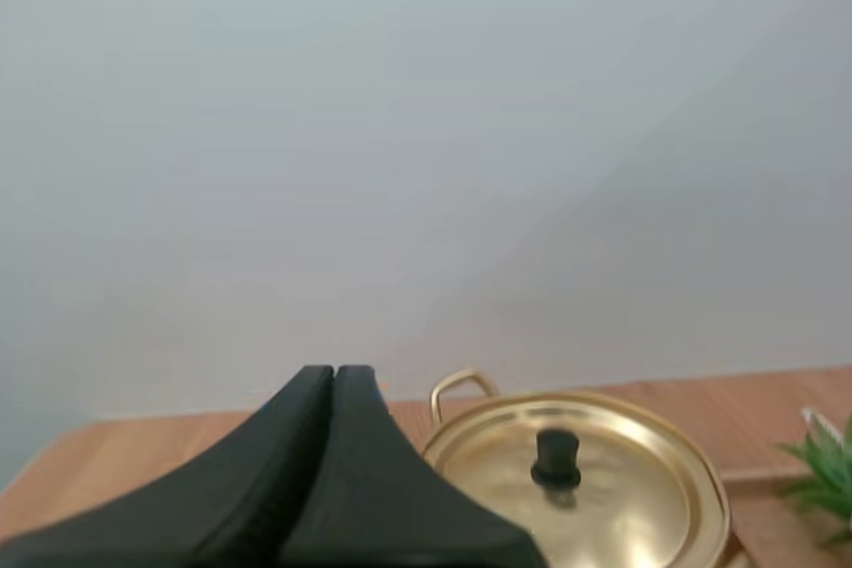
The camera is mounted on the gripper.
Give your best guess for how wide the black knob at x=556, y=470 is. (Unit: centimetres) The true width of the black knob at x=556, y=470 is 2.1 cm.
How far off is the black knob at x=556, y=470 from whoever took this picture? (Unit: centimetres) The camera sees the black knob at x=556, y=470 at a depth of 31.3 cm.
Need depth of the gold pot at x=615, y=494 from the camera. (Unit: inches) Measured from the camera, the gold pot at x=615, y=494 is 12.2 in away.
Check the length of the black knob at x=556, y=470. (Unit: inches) From one end to the other, the black knob at x=556, y=470 is roughly 1.3 in.
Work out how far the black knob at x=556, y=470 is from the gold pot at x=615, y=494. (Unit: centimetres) The estimated distance from the gold pot at x=615, y=494 to the black knob at x=556, y=470 is 3.4 cm.
